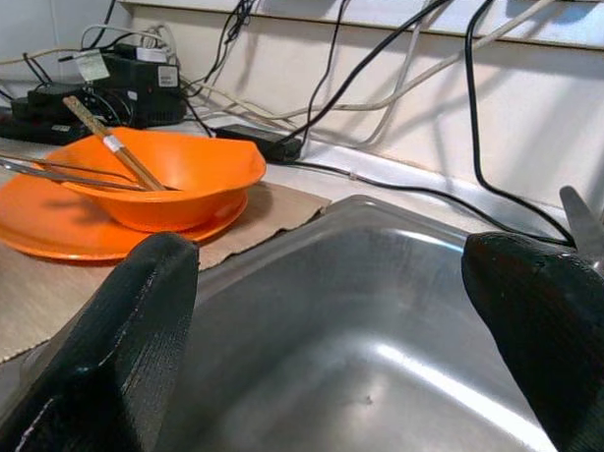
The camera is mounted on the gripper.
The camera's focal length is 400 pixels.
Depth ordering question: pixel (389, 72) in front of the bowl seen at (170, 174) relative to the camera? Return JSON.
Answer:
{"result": false}
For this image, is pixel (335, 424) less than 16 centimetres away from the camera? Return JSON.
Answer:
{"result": false}
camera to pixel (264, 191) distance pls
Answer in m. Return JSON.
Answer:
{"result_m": 0.47}
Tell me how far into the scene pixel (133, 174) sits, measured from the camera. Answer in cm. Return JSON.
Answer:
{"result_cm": 39}
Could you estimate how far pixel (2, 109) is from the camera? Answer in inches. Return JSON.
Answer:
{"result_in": 24}
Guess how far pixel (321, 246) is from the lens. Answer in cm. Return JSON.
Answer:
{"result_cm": 41}
